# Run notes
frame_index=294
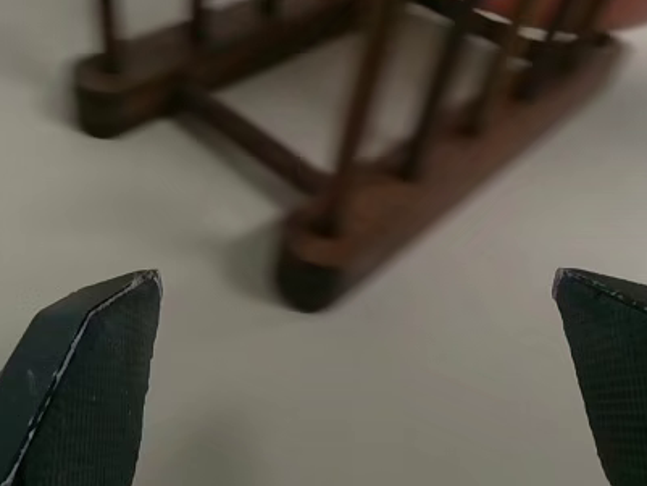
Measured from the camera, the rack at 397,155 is 7.7 inches away.
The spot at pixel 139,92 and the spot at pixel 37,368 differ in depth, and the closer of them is the spot at pixel 37,368.
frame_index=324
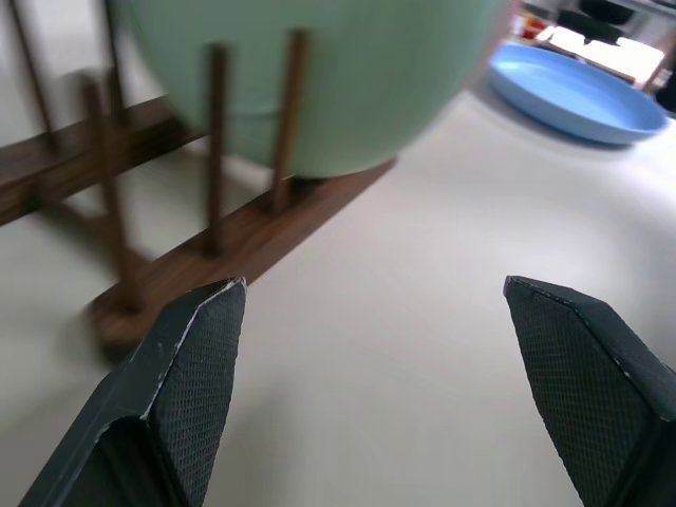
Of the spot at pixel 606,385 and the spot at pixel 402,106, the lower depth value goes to the spot at pixel 606,385.
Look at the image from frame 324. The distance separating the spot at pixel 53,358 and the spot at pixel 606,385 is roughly 6.1 inches.
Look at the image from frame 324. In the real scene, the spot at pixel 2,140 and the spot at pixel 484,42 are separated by 9.1 inches, point to point.
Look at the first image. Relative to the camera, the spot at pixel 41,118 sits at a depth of 8.2 inches.
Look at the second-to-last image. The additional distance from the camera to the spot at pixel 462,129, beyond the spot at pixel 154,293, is 4.7 inches.
